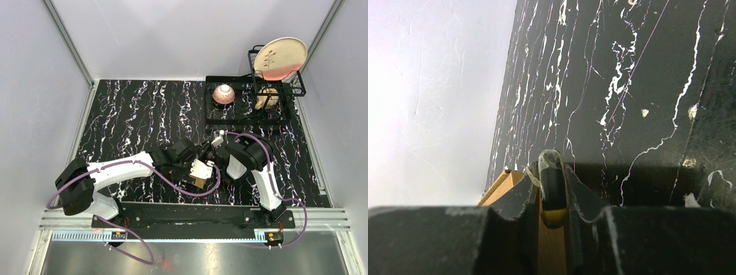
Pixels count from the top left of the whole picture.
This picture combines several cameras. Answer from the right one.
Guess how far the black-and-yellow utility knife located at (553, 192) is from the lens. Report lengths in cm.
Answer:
10.3 centimeters
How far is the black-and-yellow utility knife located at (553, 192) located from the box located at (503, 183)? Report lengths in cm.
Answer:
9.3 centimeters
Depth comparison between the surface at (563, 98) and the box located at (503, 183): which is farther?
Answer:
the surface at (563, 98)
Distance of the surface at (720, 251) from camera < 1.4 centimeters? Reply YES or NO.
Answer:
NO
